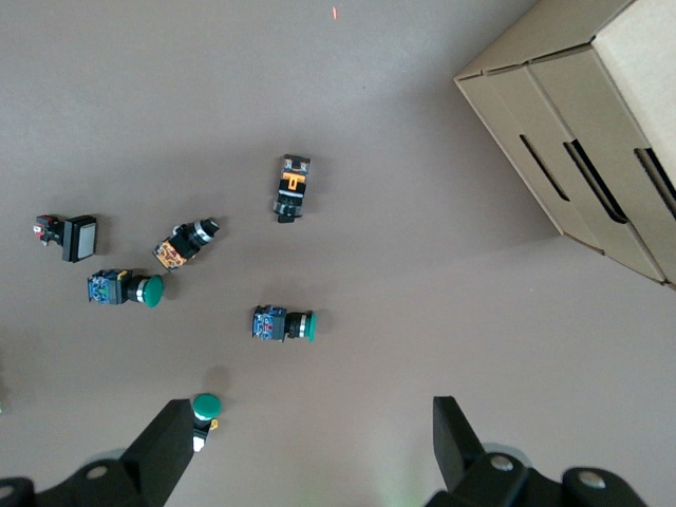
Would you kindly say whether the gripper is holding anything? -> The gripper doesn't appear to be holding anything, as the space between its two dark fingers is empty.
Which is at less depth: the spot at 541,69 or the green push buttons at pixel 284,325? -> The spot at 541,69
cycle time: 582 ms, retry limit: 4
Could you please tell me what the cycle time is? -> The cycle time is 582 ms.
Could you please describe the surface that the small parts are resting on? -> A plain, smooth grey surface
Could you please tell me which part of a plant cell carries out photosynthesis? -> The chloroplast
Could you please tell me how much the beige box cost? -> Sorry, the photo can't tell me its price.
